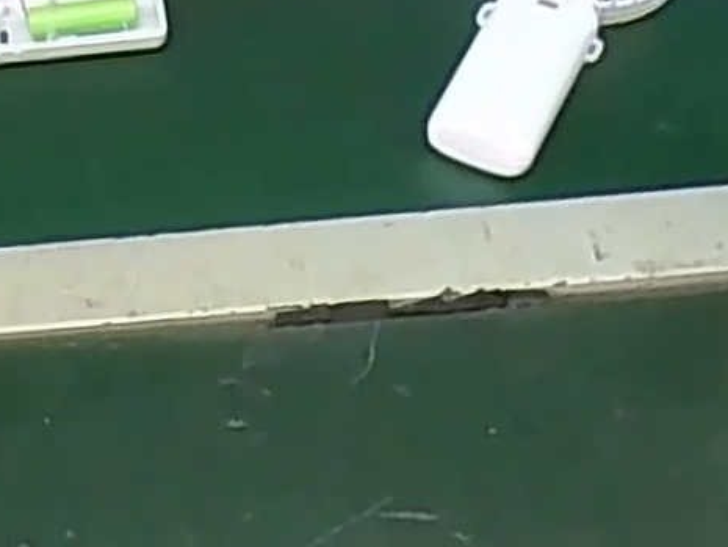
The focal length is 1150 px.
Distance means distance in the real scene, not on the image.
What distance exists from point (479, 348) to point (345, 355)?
5.1cm

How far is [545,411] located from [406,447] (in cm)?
5.4

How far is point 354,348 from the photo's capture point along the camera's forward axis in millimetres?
442

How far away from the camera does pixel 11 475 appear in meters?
0.40

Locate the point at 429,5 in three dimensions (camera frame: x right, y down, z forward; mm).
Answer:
(28, -126, 568)

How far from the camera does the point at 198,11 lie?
55.1 centimetres

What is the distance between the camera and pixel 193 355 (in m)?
0.43

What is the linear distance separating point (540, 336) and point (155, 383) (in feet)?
0.48

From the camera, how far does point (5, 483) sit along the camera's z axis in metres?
0.39

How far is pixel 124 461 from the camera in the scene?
404 millimetres

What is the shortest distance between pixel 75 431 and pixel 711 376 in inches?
9.31

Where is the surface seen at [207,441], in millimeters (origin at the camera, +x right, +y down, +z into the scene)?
(-57, 61, 415)

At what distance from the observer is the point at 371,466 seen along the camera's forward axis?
1.370 feet

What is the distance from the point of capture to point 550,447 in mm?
430

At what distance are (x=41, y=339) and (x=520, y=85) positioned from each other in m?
0.23

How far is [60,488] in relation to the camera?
39.5 cm

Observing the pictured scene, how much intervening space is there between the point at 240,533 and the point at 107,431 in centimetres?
6.2

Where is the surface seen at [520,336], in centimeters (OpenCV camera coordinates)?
(5.8, 2.5, 45.5)
